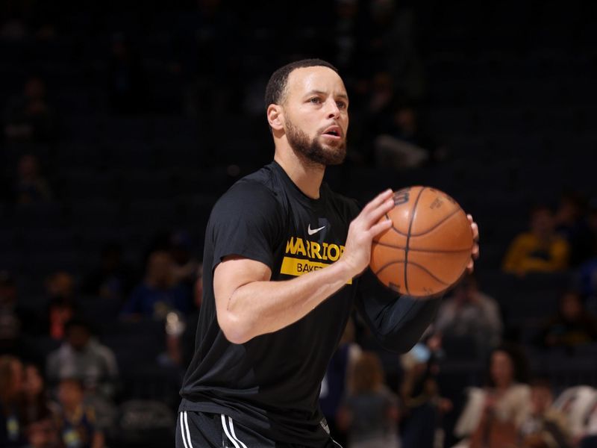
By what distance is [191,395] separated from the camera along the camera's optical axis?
6.46 meters

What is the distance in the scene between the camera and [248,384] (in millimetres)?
6280

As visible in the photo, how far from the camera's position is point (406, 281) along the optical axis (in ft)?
20.5

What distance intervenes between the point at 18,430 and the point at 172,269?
4591 millimetres

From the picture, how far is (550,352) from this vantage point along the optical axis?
53.4 ft

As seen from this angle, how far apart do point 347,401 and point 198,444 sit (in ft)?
29.1

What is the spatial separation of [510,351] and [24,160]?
335 inches

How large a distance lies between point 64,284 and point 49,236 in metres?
2.46

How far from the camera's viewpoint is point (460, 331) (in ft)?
56.3

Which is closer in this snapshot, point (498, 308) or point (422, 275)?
point (422, 275)

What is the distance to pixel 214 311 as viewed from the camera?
6.30 meters

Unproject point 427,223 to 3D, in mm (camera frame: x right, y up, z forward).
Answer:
(433, 1, 6187)

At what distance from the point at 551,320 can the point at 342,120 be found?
35.3 feet

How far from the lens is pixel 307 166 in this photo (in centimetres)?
659

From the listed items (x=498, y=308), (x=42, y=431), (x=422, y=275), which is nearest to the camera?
(x=422, y=275)

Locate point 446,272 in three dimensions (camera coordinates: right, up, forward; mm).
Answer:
(499, -165, 6232)

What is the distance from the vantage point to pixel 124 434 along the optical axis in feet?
48.0

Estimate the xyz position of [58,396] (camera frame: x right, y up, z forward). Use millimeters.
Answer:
(-2025, -1458, 15617)

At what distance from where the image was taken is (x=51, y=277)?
62.2 ft

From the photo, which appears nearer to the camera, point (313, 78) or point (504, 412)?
point (313, 78)

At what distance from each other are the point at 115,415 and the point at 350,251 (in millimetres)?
9883

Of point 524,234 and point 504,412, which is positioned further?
point 524,234

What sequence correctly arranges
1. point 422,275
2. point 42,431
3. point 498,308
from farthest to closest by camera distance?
1. point 498,308
2. point 42,431
3. point 422,275
